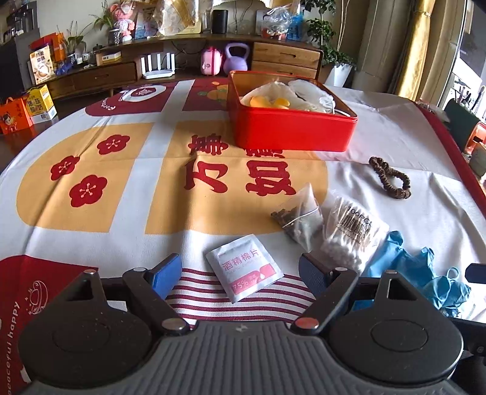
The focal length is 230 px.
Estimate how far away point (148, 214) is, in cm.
21.7
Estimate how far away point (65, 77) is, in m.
1.212
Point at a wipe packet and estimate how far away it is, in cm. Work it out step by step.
Position in the image: (244, 272)
Opposite edges: (218, 280), (268, 251)
Size in pixels = sqrt((268 - 218)**2 + (280 - 251)**2) = 58 px
Real size ~ 4.9 cm
Depth = focal length * real size / size in pixels = 230 * 4.9 / 58 = 19.4 cm
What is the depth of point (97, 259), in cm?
17.7
